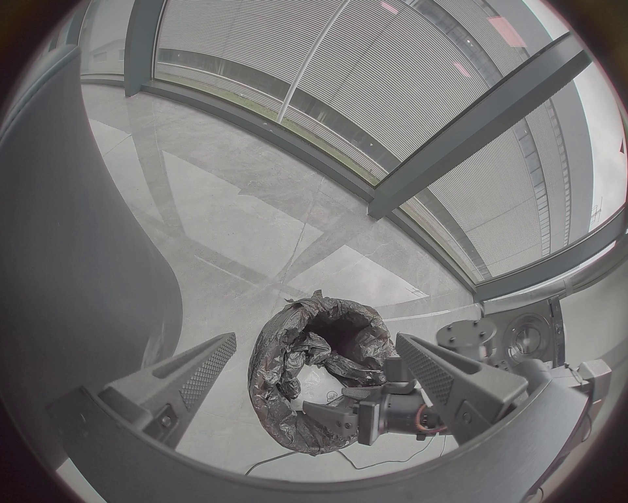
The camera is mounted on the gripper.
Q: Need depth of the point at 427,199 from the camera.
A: 75.7 cm
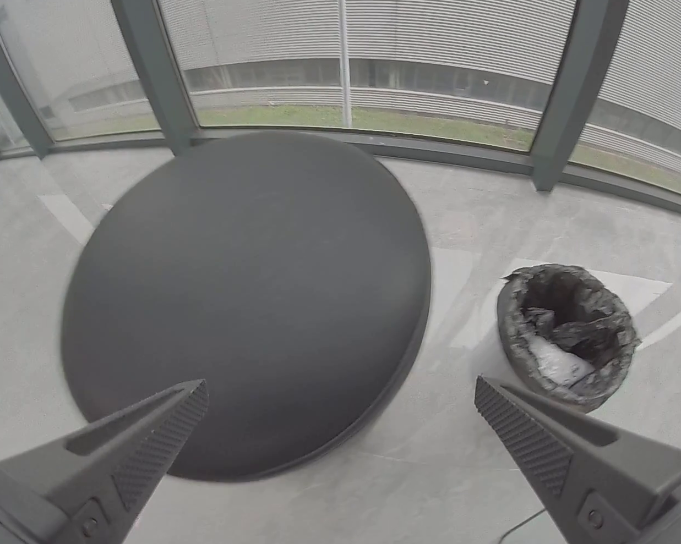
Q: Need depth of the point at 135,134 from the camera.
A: 115.3 cm
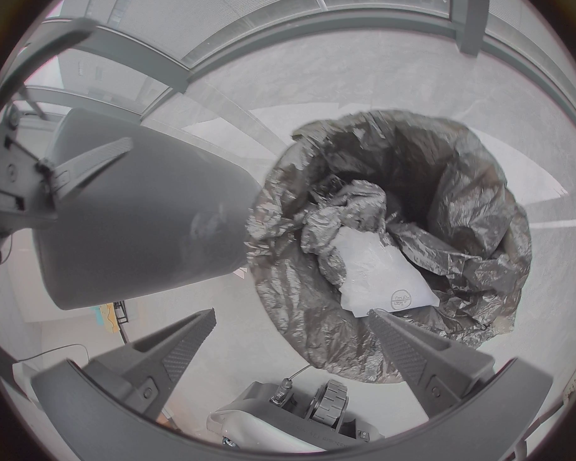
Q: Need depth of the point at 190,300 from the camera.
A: 62.9 cm
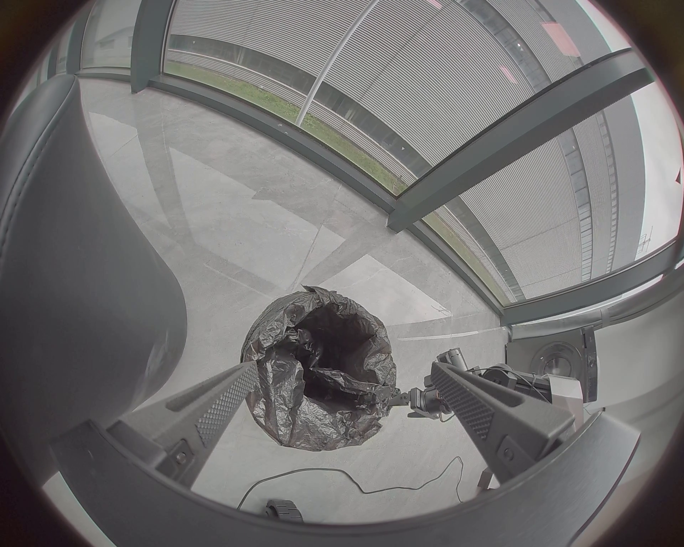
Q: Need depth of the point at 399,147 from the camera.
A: 62.3 cm
